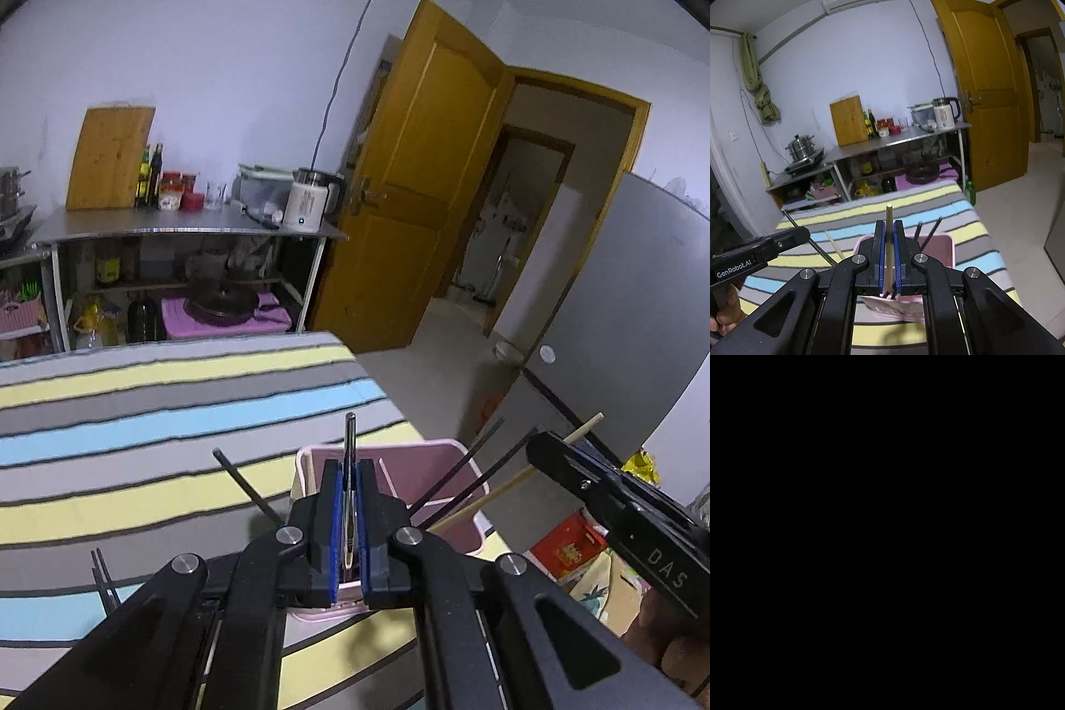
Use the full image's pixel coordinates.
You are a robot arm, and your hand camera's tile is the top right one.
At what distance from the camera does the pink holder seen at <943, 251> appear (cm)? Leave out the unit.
22.8
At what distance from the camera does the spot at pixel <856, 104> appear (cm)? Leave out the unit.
142.7
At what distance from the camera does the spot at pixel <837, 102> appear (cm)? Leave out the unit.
143.7
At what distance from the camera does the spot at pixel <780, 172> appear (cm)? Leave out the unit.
151.8
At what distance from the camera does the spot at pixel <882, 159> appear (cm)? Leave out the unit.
156.6
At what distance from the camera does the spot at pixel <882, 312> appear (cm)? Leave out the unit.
23.0
